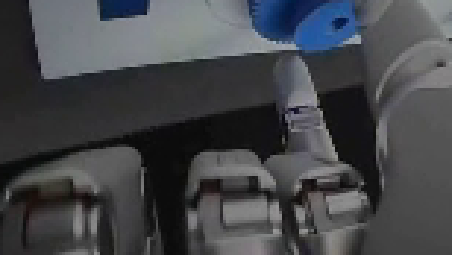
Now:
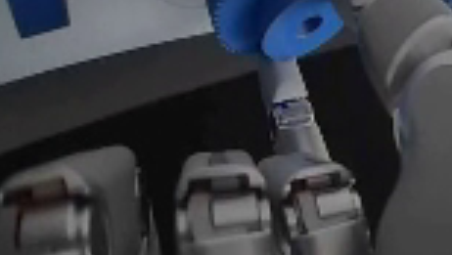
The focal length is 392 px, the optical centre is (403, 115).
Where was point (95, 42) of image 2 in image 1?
[145, 48]
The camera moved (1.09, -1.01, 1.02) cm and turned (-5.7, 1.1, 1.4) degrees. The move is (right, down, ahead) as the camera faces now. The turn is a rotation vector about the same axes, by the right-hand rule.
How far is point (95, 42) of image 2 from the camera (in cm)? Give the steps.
Same point in image 1: (145, 48)
Lens distortion: too large to triangulate
Depth ~ 12.1 cm
